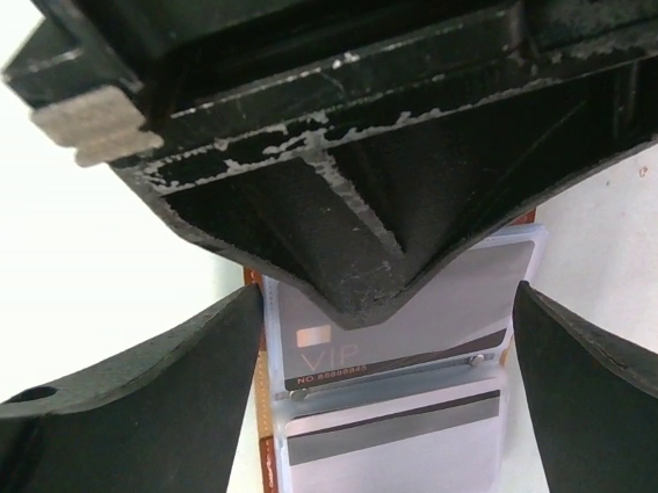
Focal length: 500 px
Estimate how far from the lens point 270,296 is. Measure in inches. 6.2in.
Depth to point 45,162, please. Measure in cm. 14.7cm.
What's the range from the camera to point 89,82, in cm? 4.7cm.
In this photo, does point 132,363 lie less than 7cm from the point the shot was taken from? Nope.
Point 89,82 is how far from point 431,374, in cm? 17.0cm.
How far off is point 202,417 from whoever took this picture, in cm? 10.4cm.
